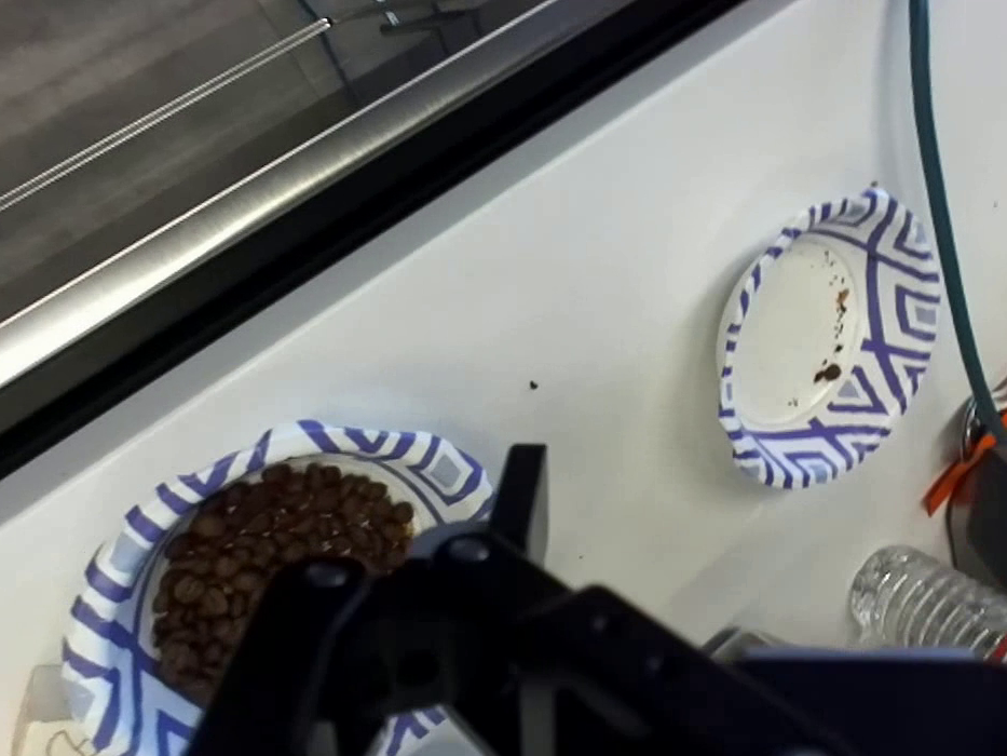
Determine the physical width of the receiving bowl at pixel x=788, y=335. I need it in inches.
Best guess: 5.7 inches.
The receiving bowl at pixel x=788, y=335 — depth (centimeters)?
Maybe 40.3 centimeters.
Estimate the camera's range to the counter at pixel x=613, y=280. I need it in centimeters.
About 34.2 centimeters from the camera.
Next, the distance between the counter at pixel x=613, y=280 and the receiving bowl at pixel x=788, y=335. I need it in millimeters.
It comes to 110 millimeters.
